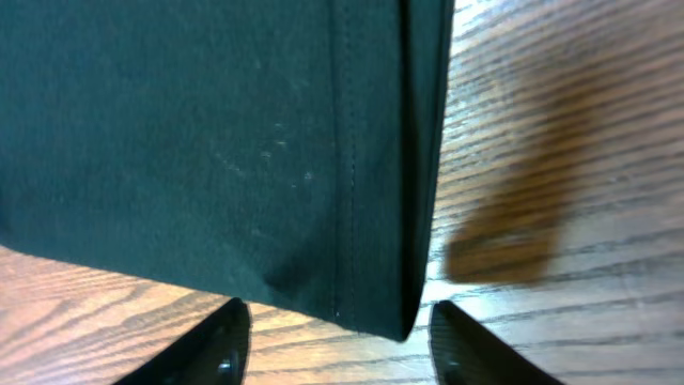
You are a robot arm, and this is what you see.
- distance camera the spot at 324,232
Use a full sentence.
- The depth of the spot at 324,232 is 107 millimeters.
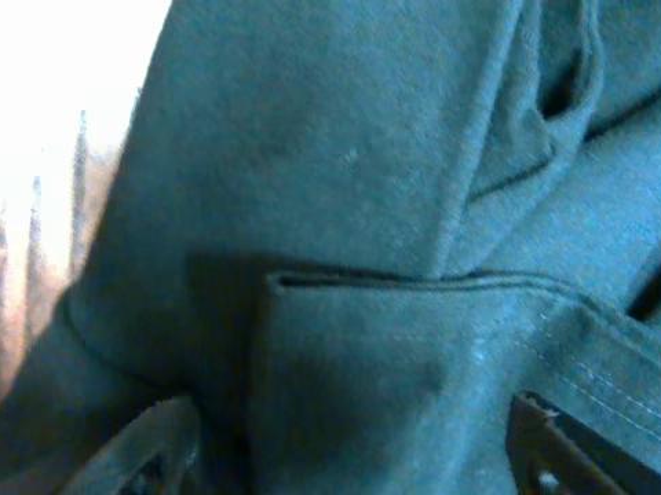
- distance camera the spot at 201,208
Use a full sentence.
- The depth of the spot at 201,208 is 102 millimeters.
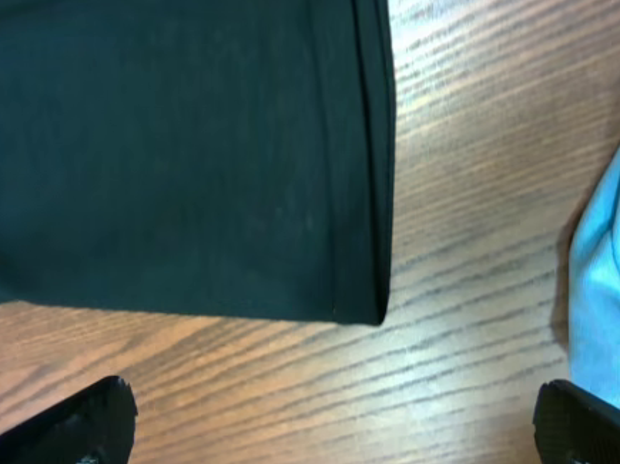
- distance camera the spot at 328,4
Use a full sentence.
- The depth of the spot at 328,4 is 177 millimeters.
